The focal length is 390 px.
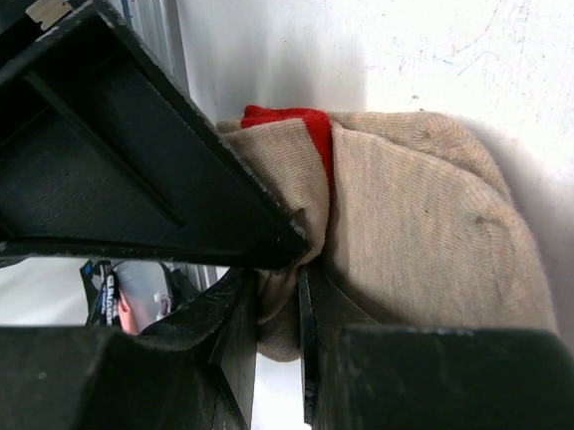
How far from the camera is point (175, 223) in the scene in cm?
10.5

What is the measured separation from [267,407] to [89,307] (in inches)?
25.50

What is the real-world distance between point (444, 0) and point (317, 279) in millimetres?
74

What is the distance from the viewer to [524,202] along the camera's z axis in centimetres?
8.2

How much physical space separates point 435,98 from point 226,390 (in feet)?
0.260

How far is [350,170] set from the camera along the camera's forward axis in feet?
0.364

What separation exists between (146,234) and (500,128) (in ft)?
0.293

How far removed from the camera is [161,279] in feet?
1.361

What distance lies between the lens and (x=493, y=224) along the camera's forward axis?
0.075m

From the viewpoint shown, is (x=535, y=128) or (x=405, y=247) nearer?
(x=535, y=128)

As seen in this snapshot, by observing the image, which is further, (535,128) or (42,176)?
(42,176)

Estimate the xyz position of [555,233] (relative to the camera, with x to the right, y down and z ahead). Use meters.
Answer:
(0.055, 0.004, 0.079)

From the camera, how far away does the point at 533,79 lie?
0.074 m

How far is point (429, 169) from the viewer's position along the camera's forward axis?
86mm

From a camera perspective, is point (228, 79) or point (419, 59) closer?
point (419, 59)

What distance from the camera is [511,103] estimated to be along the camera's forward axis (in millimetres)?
79

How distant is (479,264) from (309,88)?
0.081 meters

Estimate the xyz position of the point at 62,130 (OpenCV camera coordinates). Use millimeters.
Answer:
(-57, -21, 99)

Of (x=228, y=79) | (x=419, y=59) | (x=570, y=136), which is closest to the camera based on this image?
(x=570, y=136)

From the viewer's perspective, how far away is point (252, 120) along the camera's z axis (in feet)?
0.377

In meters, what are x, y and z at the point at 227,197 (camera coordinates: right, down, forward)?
(-0.016, -0.005, 0.106)

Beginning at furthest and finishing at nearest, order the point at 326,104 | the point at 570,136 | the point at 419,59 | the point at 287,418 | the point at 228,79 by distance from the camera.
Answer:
the point at 287,418 > the point at 228,79 > the point at 326,104 > the point at 419,59 > the point at 570,136

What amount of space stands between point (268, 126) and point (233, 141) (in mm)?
12
